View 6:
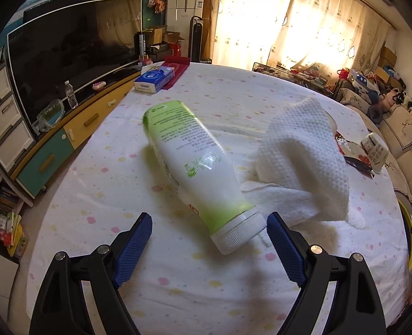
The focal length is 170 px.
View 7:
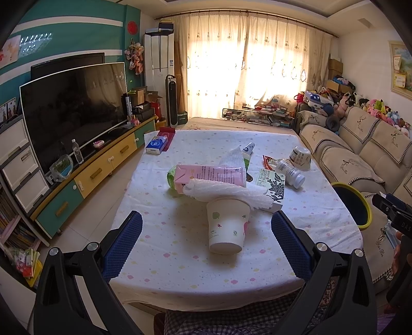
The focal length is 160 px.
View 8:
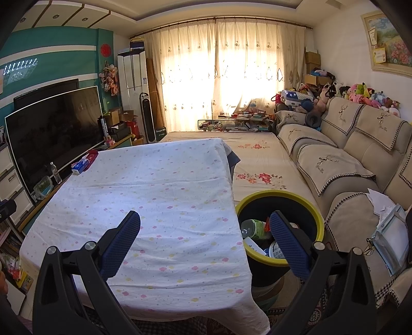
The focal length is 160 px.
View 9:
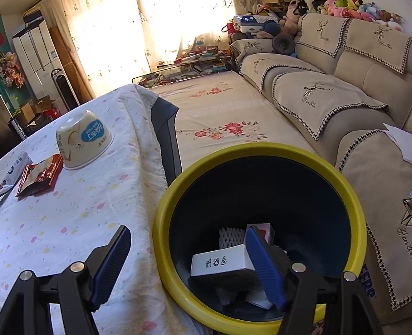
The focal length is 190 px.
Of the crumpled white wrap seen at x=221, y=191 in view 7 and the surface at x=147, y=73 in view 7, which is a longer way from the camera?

surface at x=147, y=73 in view 7

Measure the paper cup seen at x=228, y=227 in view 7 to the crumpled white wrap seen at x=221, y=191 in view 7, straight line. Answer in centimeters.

5.8

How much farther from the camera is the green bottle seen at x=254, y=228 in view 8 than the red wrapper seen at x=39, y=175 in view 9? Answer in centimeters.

16.0

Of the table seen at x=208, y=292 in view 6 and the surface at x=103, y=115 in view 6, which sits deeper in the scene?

surface at x=103, y=115 in view 6

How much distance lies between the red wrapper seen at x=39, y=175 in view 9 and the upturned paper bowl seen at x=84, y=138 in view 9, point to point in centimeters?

9.4

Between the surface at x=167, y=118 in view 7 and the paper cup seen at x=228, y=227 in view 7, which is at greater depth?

surface at x=167, y=118 in view 7

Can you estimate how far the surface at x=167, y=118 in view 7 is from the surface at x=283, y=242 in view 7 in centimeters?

271.7

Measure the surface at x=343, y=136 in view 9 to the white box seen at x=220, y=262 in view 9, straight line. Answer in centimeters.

74.0

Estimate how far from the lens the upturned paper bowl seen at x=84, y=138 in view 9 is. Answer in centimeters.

20.6

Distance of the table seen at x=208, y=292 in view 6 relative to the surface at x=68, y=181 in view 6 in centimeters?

18.6

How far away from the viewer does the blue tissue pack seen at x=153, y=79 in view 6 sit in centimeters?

27.0

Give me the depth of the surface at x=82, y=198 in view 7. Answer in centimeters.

110.4

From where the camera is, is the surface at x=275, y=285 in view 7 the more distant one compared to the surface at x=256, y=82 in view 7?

no

